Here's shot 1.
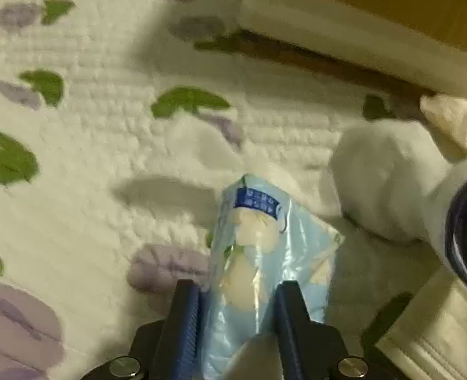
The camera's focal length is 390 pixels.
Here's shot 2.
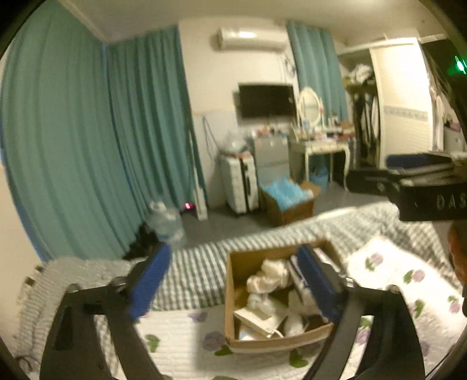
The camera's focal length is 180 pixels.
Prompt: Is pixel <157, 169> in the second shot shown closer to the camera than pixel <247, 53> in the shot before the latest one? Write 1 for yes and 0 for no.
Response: 0

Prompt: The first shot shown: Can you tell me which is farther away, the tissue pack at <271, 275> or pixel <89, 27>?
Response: Pixel <89, 27>

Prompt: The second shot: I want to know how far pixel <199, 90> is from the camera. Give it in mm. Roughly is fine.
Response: 1747 mm

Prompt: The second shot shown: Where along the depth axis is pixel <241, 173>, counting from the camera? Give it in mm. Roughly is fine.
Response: 1746 mm

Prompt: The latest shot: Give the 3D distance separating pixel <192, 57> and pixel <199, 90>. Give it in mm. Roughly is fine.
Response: 454 mm

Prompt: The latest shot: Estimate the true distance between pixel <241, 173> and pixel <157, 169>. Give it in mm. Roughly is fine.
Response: 988 mm

